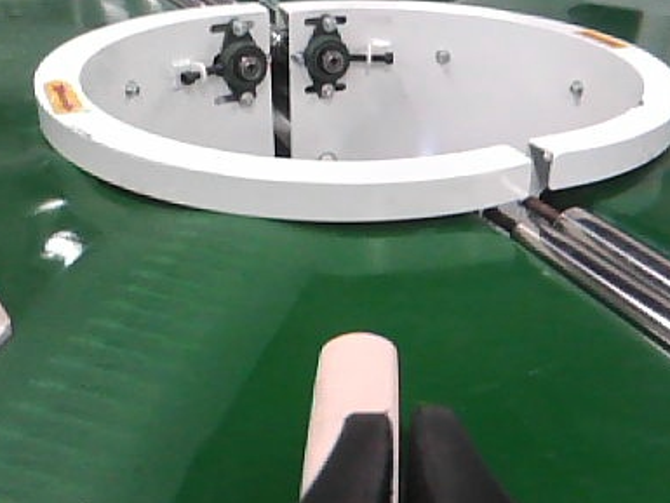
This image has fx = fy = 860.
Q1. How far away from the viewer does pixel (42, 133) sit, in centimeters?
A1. around 80 cm

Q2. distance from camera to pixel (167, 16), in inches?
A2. around 41 in

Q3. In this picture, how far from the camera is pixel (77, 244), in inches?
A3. around 24 in

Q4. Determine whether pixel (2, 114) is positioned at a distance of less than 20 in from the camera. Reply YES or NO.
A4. NO

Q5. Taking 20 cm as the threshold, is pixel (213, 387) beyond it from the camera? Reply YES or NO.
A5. YES

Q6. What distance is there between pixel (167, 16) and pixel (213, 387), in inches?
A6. around 26 in

